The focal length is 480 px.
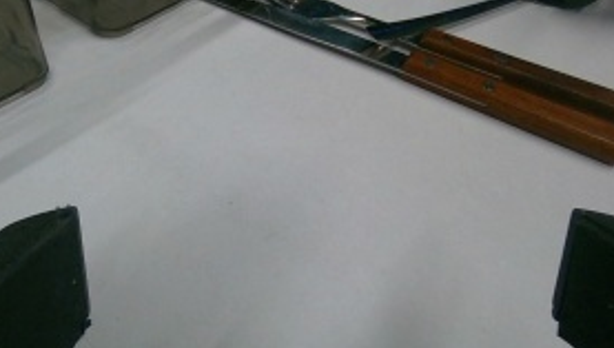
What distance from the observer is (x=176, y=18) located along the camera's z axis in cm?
23.2

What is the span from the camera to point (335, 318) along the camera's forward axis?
0.146 meters

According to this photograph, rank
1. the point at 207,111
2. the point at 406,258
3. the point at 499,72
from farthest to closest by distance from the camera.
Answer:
the point at 499,72 > the point at 207,111 > the point at 406,258

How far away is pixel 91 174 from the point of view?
0.542 feet

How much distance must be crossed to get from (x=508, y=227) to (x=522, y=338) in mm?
44

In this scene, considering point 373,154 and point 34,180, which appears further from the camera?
point 373,154

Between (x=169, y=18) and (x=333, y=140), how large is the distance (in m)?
0.105

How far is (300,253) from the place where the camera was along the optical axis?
159mm

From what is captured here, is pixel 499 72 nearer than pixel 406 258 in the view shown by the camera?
No

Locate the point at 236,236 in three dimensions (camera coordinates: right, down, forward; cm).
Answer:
(-2.4, 2.1, 15.9)

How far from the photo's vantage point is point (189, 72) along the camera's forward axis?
8.22 inches

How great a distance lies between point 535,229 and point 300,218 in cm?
8.9

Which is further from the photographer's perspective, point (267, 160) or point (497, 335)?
point (267, 160)

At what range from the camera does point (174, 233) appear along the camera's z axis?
155 millimetres

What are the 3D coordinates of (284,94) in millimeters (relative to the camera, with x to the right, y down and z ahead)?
(-10, -34, 210)

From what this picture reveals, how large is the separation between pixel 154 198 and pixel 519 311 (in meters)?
0.127

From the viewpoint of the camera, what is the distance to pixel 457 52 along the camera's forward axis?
233 mm

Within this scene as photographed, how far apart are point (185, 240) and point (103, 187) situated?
3.6cm

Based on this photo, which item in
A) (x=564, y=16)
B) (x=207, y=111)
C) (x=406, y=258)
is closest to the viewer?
(x=406, y=258)

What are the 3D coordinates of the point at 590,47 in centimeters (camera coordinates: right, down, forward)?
(15.6, -7.0, 27.7)

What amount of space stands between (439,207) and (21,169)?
15.1 centimetres

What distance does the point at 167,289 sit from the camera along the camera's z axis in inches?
5.60

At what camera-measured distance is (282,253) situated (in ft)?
0.517
